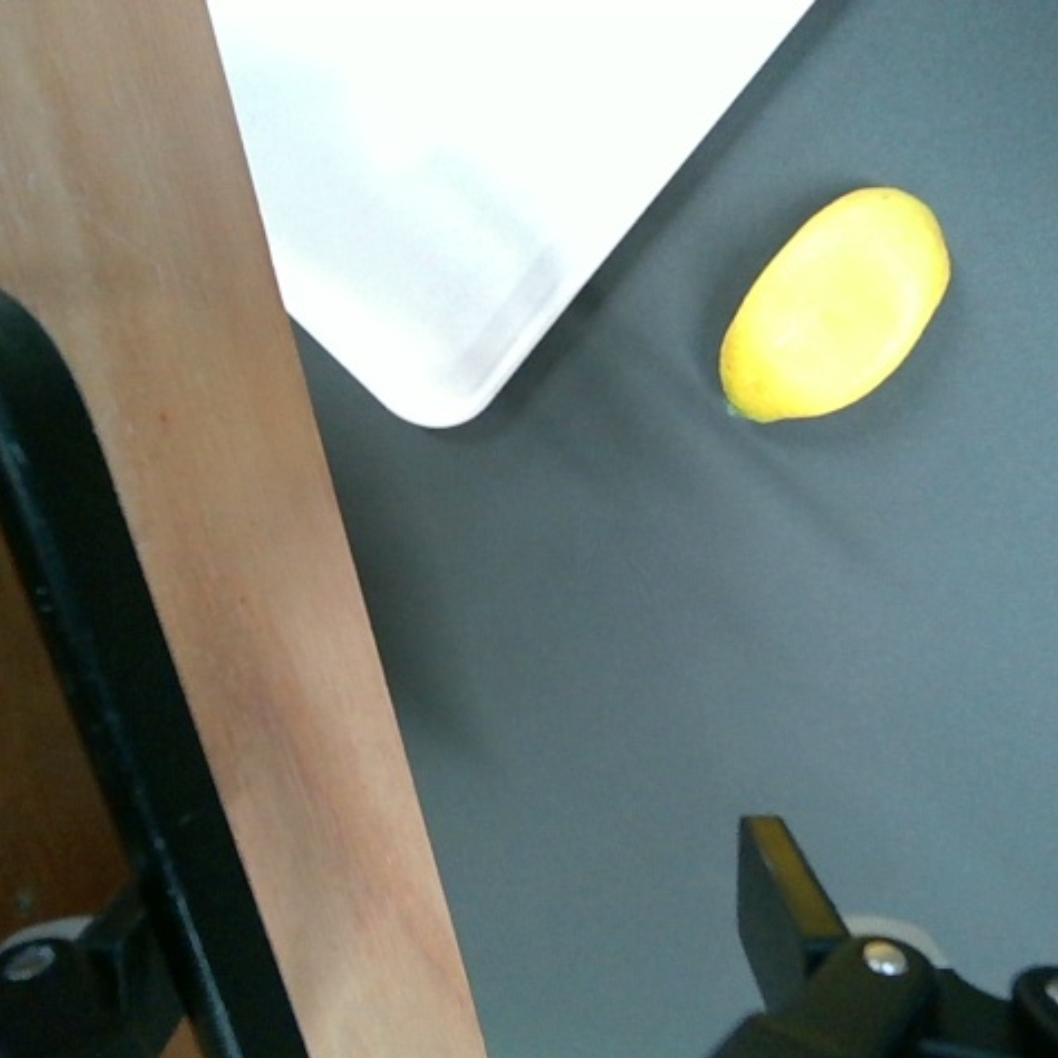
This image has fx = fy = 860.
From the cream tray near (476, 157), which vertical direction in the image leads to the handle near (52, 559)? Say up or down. Down.
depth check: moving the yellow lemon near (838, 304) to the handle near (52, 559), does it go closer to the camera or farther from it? Closer.
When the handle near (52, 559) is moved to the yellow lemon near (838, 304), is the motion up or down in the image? Up.
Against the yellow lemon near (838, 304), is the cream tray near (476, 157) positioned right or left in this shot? Left.
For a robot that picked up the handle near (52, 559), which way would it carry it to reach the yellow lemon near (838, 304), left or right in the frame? Right.
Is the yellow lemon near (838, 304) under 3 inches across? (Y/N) Y.
